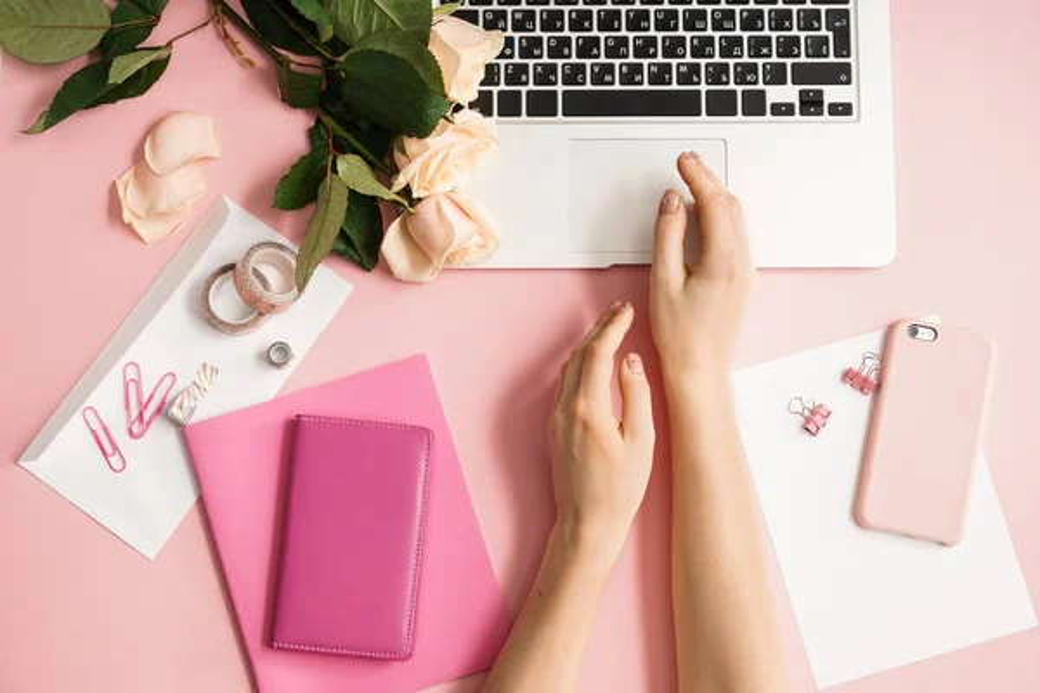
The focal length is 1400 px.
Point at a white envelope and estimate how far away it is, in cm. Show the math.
Position in the image: (175, 354)
Edges: (82, 506), (279, 236)
Span in pixels = √((279 − 82)² + (506 − 236)²) = 334 px
True span ≈ 22.2 cm
Depth = focal length × true span ÷ span in pixels = 1400 × 22.2 ÷ 334 = 93.1 cm
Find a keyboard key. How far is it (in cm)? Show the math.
Position in the image: (631, 103)
Edges: (564, 103), (699, 103)
Span in pixels = 699 − 564 = 135 px
True span ≈ 8.9 cm
Depth = focal length × true span ÷ span in pixels = 1400 × 8.9 ÷ 135 = 92.3 cm
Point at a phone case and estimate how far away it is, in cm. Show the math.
Position in the image: (926, 432)
Edges: (905, 534), (947, 326)
Span in pixels = √((947 − 905)² + (534 − 326)²) = 212 px
True span ≈ 14.2 cm
Depth = focal length × true span ÷ span in pixels = 1400 × 14.2 ÷ 212 = 93.8 cm
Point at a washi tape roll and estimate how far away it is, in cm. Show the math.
Position in the image: (253, 276)
Edges: (266, 314), (267, 241)
Span in pixels = √((267 − 266)² + (314 − 241)²) = 73 px
True span ≈ 4.7 cm
Depth = focal length × true span ÷ span in pixels = 1400 × 4.7 ÷ 73 = 90.1 cm
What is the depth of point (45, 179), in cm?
93.0
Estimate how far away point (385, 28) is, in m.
0.852
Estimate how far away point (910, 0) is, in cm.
95.7
